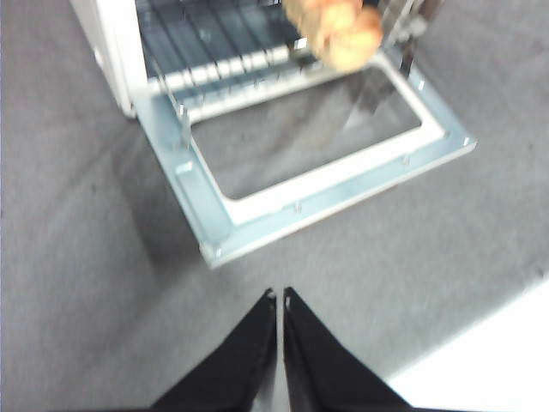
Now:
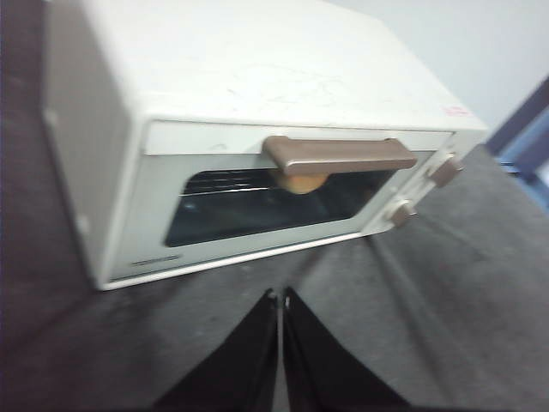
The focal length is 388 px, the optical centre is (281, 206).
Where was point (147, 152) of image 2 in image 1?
out of view
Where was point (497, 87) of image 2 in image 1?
out of view
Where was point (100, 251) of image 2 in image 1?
[115, 75]
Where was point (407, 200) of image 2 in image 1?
out of view
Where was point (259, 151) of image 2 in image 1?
out of view
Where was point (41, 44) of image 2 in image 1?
out of view
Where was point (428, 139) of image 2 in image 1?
out of view
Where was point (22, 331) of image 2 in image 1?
[80, 157]
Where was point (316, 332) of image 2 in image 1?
on the gripper
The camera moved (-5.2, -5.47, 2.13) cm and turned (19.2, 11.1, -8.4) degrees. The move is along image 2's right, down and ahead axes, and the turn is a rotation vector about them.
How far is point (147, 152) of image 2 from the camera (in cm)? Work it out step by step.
Same point in image 1: out of view, so can't triangulate
Estimated depth ≈ 21.5 cm
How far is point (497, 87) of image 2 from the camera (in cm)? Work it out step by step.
Same point in image 1: out of view, so can't triangulate
Estimated depth ≈ 128.1 cm
